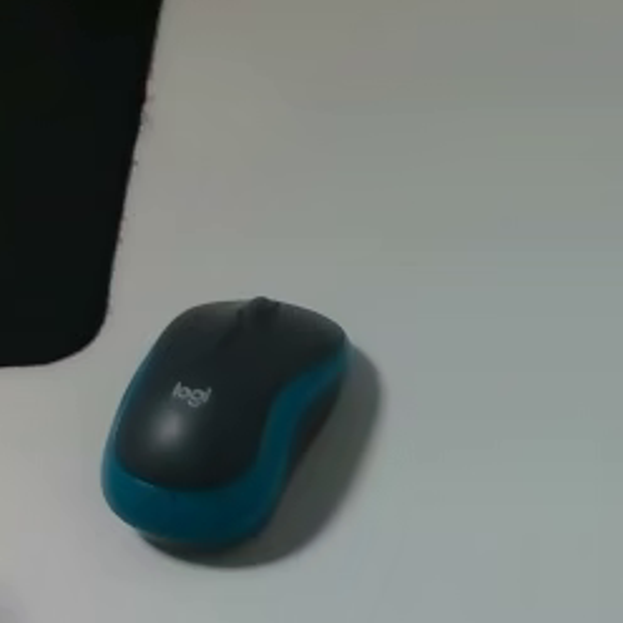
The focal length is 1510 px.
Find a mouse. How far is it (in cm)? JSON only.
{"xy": [232, 393], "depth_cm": 43.4}
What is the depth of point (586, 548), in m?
0.438
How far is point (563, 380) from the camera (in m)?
0.475
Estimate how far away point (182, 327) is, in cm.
45.6
